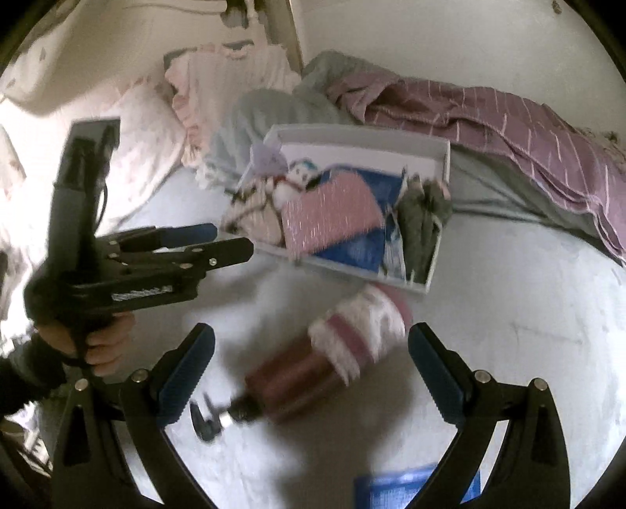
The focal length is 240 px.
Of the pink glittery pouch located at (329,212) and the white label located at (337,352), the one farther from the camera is the pink glittery pouch.
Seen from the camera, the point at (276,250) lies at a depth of 250 millimeters.
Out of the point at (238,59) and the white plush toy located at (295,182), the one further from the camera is the point at (238,59).
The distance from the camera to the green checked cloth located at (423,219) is 177 millimeters.
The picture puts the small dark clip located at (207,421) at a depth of 152 millimeters.
